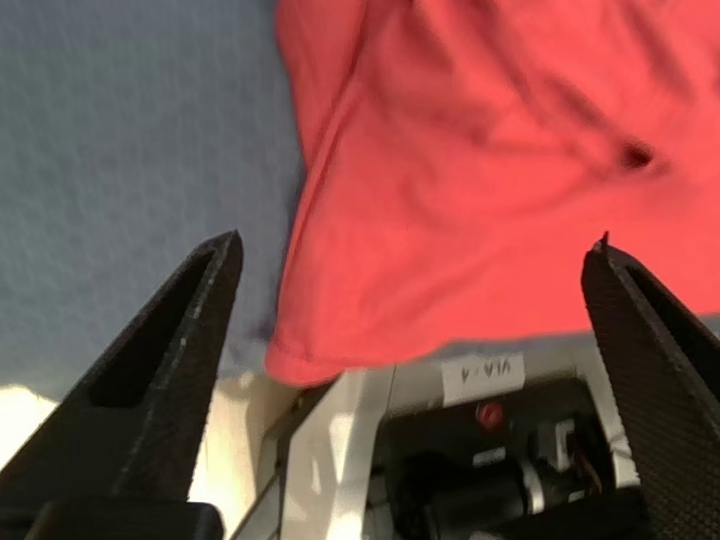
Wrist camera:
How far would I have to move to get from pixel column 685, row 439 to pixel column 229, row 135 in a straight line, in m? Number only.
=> 0.157
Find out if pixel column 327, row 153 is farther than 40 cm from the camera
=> No
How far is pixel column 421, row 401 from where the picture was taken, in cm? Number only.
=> 55.7
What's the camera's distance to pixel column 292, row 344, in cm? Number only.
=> 21.4
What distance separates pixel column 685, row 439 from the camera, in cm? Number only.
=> 7.7
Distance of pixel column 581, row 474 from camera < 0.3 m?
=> No
